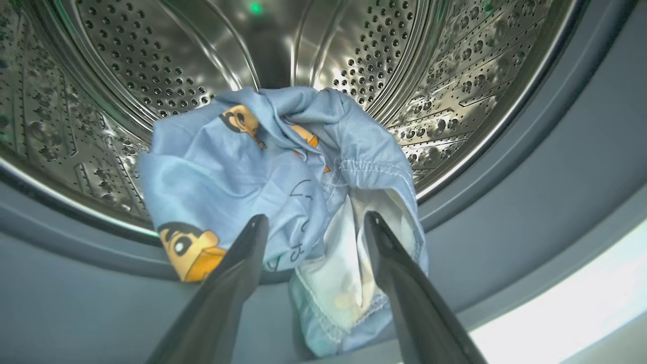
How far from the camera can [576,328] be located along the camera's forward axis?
12.8 cm

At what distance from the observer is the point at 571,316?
0.122 m

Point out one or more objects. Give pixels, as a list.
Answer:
- gasket [505,213]
- clothes [237,167]
- drum [152,61]
